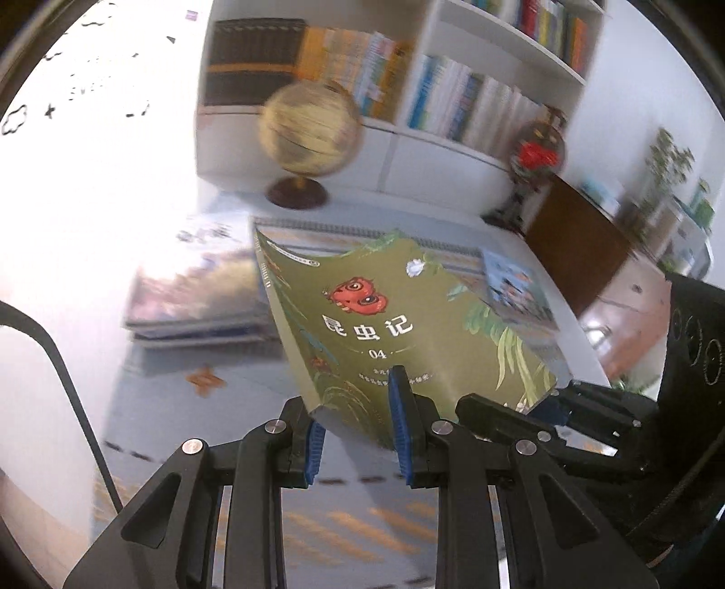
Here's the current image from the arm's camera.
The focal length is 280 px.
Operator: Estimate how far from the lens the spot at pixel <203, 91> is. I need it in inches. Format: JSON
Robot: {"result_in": 17.0}
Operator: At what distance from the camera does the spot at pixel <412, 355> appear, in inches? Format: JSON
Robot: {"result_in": 6.4}
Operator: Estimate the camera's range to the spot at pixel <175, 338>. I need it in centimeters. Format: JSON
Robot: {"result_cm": 26.2}
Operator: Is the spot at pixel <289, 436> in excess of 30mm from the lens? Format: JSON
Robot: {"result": true}
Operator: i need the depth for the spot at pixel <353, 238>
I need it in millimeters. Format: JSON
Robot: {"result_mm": 506}
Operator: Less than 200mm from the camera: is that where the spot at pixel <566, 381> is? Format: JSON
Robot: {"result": false}
